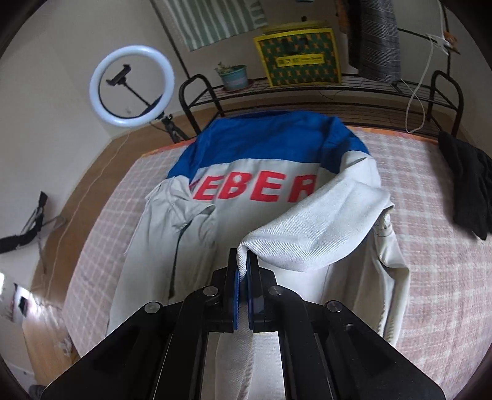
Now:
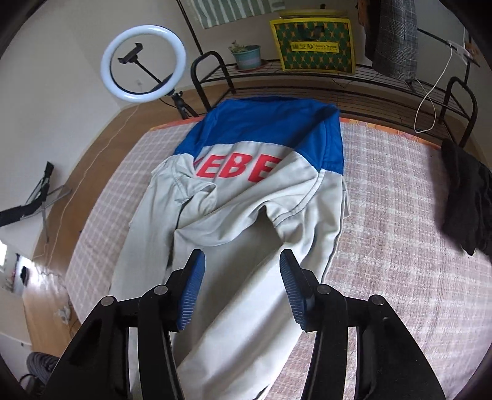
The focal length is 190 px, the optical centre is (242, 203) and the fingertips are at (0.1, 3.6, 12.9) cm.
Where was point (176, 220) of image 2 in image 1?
[175, 246]
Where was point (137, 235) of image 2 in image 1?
[134, 265]
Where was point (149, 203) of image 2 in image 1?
[144, 230]
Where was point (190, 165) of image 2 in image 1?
[185, 187]
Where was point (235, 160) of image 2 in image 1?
[234, 179]
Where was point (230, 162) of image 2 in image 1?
[229, 182]
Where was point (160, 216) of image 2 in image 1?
[157, 244]
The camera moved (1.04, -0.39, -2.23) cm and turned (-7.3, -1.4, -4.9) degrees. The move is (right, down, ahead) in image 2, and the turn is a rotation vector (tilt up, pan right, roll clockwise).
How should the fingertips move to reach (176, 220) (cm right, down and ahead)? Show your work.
Same point in image 1: (175, 246)
Lens distortion: small
Without the rotation = (175, 246) rotated by (7.3, 1.4, 4.9) degrees = (179, 215)
Shift in y = 215 − 220 = -5 px, too small to triangulate
Estimated depth ≈ 26.2 cm
Right of the camera ≈ -9.5 cm
Down from the camera ≈ 2.4 cm
From the fingertips = (right, down, depth) − fingertips = (-9.5, 2.4, 26.2) − (0.1, 3.6, 12.9) = (-9.6, -1.2, 13.3) cm
Between the fingers? no
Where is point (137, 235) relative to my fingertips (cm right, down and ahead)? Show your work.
Same point in image 1: (134, 265)
Lens distortion: too large to triangulate
Estimated depth ≈ 26.8 cm
Right of the camera ≈ -16.9 cm
Down from the camera ≈ 5.1 cm
From the fingertips = (right, down, depth) − fingertips = (-16.9, 5.1, 26.8) − (0.1, 3.6, 12.9) = (-17.0, 1.5, 13.9) cm
Between the fingers? no
